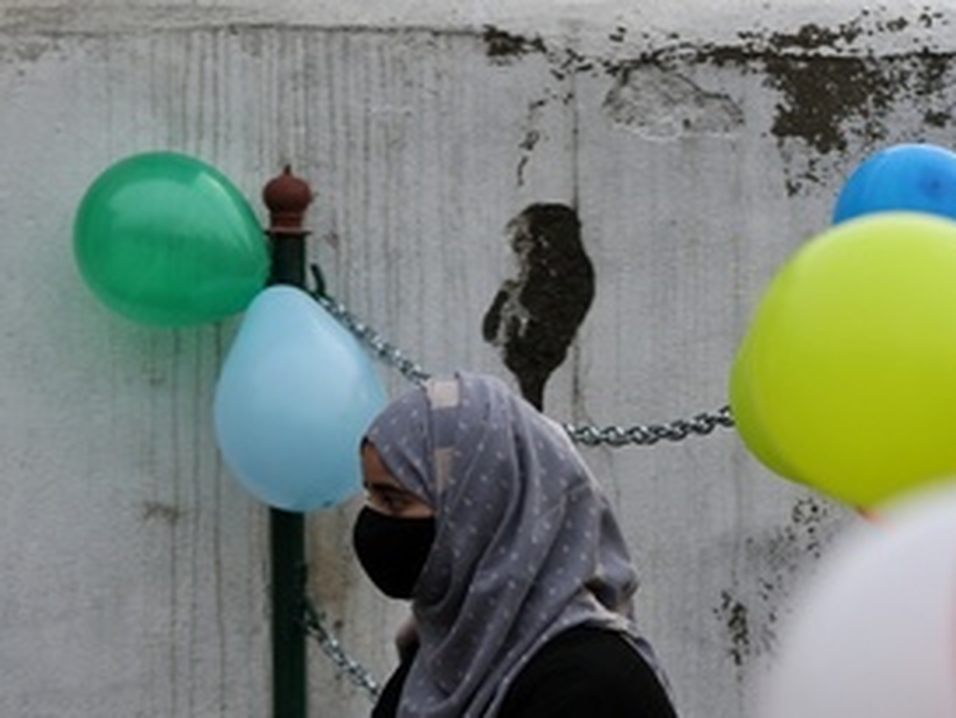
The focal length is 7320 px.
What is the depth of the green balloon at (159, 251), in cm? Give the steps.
Edges: (72, 240), (268, 240)
Real span: about 30.7 cm
Span in pixels = 268 - 72 = 196 px
Depth = focal length * real span / span in pixels = 7320 * 30.7 / 196 = 1146.6 cm
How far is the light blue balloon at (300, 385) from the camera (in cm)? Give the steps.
Edges: (300, 288), (300, 513)
Real span: about 34.9 cm
Span in pixels = 513 - 288 = 225 px
Depth = focal length * real span / span in pixels = 7320 * 34.9 / 225 = 1135.4 cm
